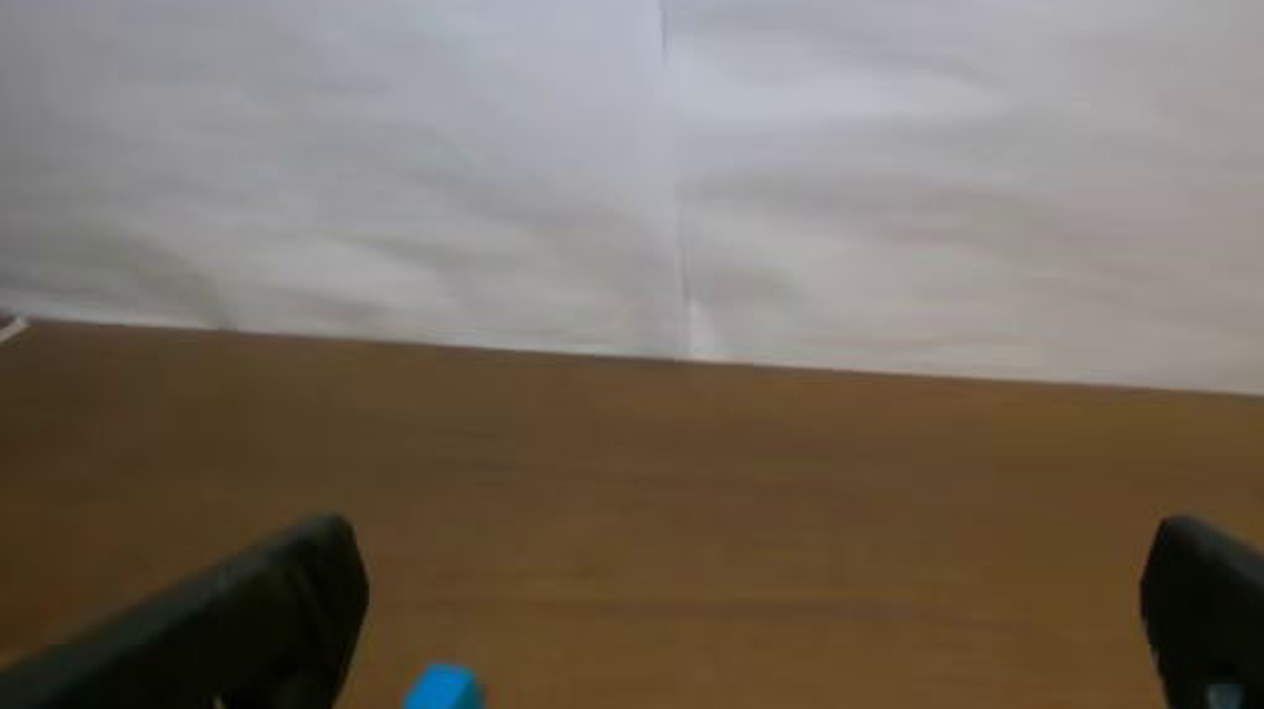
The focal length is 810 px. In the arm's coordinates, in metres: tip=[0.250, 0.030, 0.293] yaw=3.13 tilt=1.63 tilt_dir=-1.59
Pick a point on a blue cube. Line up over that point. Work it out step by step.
Blue cube: pixel (444, 702)
Where the gripper would land: below the image
Error right in the image ≈ -0.176 m
Error up in the image ≈ 0.207 m
Image right, in the arm's axes = (cos(yaw), sin(yaw)) = (cos(3.13), sin(3.13)) = (-1.000, 0.012)
Image up, in the arm's axes = (-sin(yaw), cos(yaw)) = (-0.012, -1.000)
Move = error right · image right + error up · image up = -0.176 · (-1.000, 0.012) + 0.207 · (-0.012, -1.000) = (0.174, -0.209) m
New position = tip + move = (0.250, 0.030) + (0.174, -0.209) = (0.424, -0.179) m
Length of the move = √(0.174² + (-0.209)²) = 0.272 m
Lined up before the move (within 0.02 m)? 0.272 ≥ 0.02, so no
